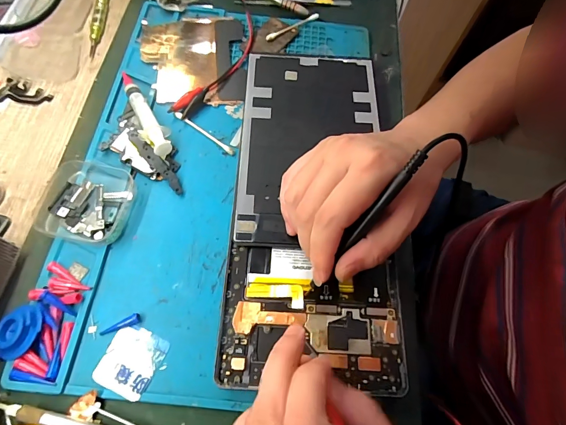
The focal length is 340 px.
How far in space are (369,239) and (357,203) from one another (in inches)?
1.13

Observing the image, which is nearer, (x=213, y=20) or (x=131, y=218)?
(x=131, y=218)

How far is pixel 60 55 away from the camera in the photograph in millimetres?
338

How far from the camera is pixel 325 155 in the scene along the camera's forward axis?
0.755ft

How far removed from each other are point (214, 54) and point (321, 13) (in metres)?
0.131

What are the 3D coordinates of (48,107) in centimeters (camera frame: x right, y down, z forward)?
(-21.9, -9.8, 31.6)

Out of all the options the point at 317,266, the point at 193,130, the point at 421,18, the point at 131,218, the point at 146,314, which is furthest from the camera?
the point at 421,18

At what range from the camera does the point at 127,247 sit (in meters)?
0.263

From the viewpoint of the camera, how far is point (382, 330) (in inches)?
9.50

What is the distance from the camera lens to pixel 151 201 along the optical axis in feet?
0.920

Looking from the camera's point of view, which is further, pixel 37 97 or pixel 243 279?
pixel 37 97

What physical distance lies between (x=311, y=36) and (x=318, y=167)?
20.8 centimetres

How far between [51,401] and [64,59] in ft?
1.002

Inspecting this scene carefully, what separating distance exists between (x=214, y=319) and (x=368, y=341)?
0.109 metres

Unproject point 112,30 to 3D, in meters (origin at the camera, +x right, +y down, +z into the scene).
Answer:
(-0.180, -0.192, 0.358)

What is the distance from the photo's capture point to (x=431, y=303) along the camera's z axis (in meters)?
0.469

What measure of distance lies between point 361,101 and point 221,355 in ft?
0.814

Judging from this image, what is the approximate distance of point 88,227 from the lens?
25.8 cm

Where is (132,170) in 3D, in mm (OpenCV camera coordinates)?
(-125, -35, 283)

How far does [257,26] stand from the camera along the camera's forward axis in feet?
1.204

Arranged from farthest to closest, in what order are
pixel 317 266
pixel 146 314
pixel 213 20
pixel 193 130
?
pixel 213 20, pixel 193 130, pixel 146 314, pixel 317 266

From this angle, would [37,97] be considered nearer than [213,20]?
Yes

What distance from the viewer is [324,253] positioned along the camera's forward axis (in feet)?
0.692
